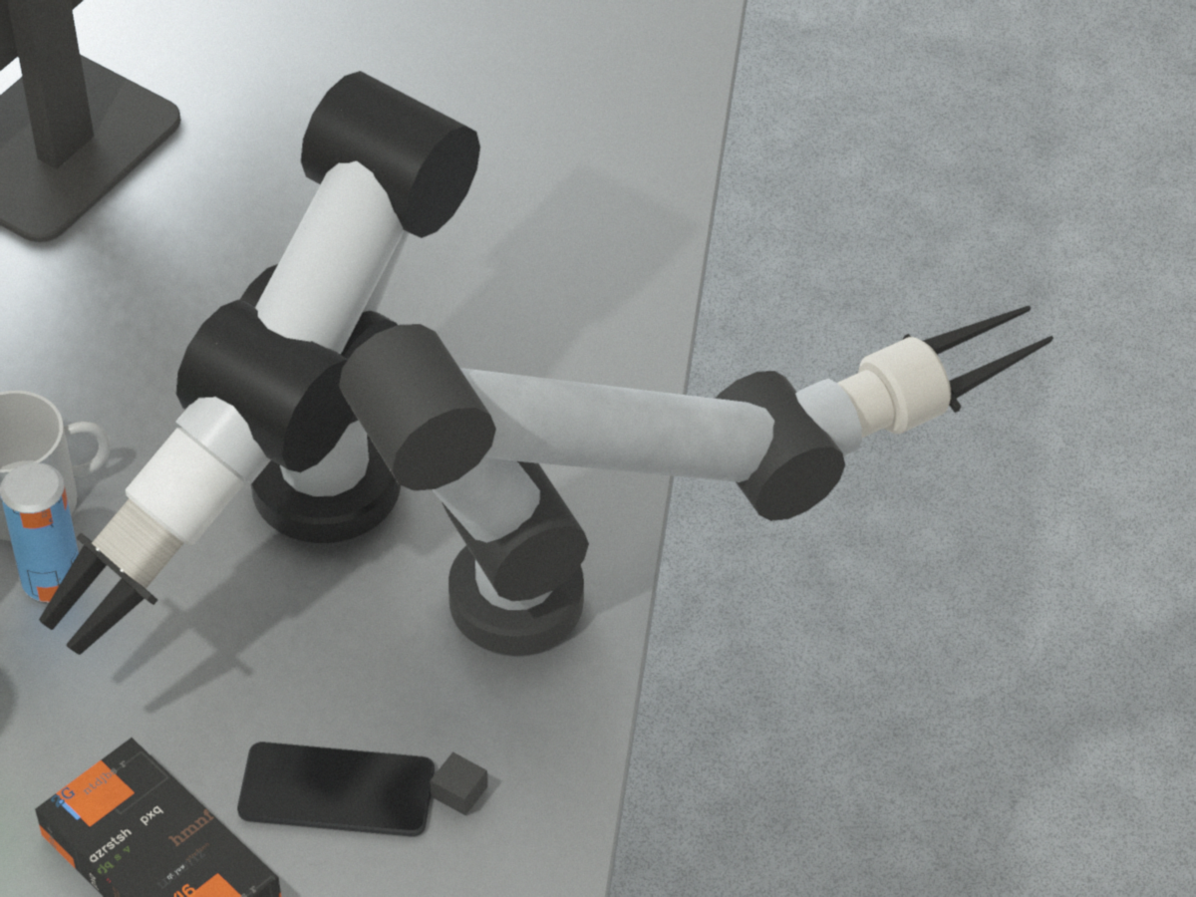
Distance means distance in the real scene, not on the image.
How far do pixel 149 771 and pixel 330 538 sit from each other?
0.29 meters

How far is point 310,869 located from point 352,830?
0.05m

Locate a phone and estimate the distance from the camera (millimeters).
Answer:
(336, 788), 2449 millimeters

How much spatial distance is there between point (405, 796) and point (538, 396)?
0.36 meters

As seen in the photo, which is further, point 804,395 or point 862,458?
point 862,458

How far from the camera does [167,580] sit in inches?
102.03

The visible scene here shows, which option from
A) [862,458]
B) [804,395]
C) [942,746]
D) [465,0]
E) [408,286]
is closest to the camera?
[804,395]

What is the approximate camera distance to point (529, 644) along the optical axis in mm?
2532

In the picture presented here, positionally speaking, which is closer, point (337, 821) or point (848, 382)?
point (337, 821)

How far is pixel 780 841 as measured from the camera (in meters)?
3.36

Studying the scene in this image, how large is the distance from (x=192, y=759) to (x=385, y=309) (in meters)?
0.52

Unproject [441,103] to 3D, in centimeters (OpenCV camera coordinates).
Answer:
(-15.6, -34.3, 296.7)

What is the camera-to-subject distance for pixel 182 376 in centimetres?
237.9

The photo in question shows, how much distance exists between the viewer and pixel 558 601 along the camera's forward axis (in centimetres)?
253.9

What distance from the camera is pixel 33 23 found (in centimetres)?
274.6

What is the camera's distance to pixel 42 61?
2.79m

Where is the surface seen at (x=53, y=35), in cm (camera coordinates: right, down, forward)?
(-50.8, -38.5, 278.2)

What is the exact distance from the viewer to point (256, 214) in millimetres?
2868
